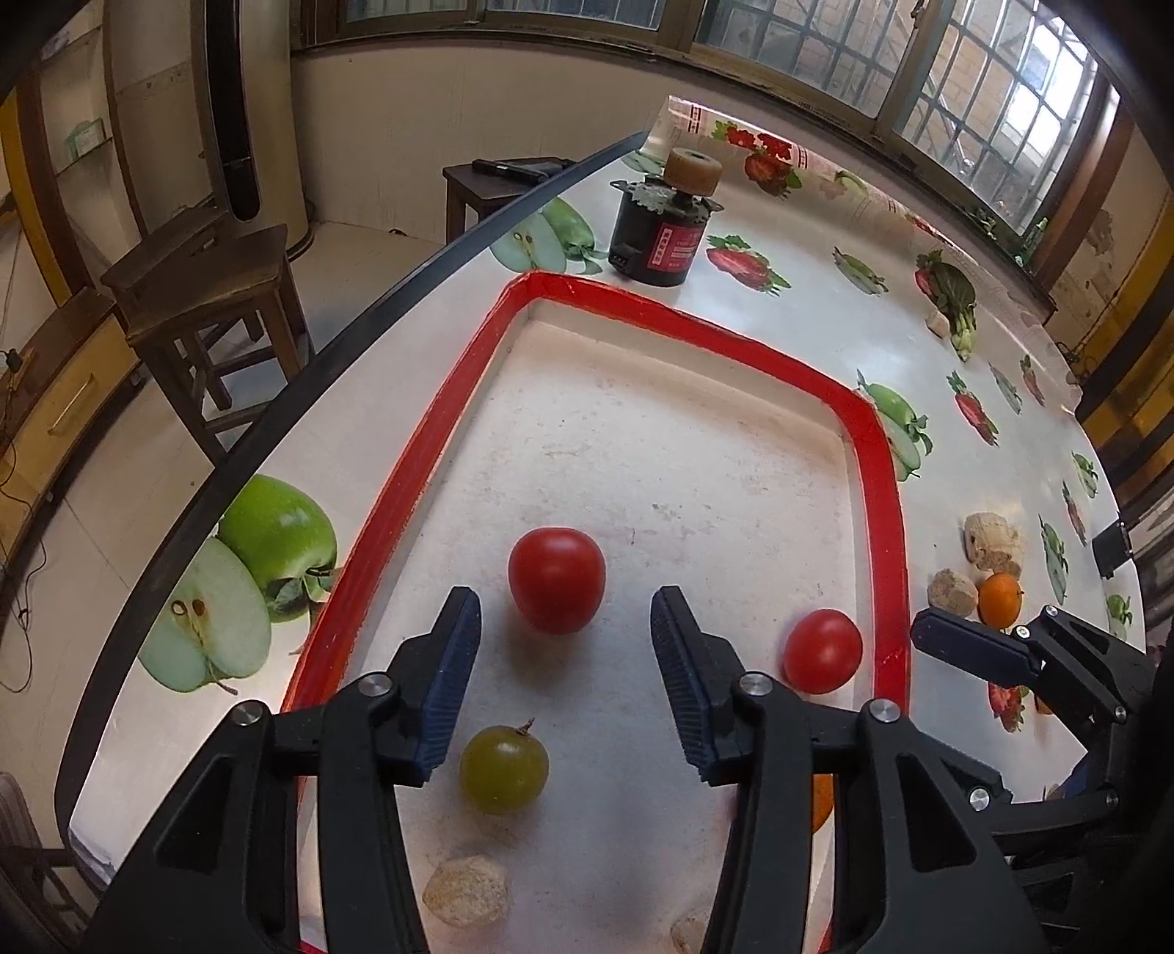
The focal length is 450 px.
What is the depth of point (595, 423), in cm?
19.8
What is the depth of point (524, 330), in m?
0.220
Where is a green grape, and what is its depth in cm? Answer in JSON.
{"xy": [505, 767], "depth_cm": 10.5}
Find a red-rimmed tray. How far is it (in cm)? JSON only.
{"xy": [877, 469], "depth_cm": 19.3}
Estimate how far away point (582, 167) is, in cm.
35.2
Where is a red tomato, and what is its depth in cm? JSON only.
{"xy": [558, 579], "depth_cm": 13.2}
